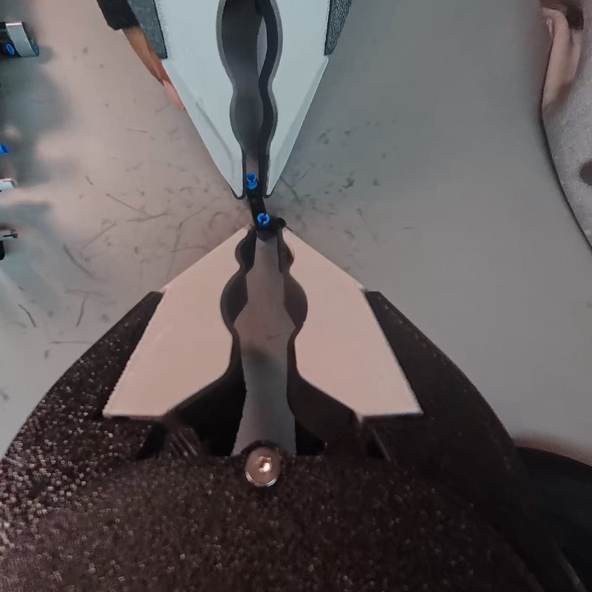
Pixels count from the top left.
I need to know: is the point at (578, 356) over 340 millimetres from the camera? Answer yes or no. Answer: no
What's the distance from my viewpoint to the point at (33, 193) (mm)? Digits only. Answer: 146
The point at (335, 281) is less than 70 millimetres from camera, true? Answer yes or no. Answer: no
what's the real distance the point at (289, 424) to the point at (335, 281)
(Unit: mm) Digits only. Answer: 85
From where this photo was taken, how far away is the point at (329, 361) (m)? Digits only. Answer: 0.078
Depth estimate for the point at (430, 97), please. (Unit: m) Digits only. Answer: 0.174
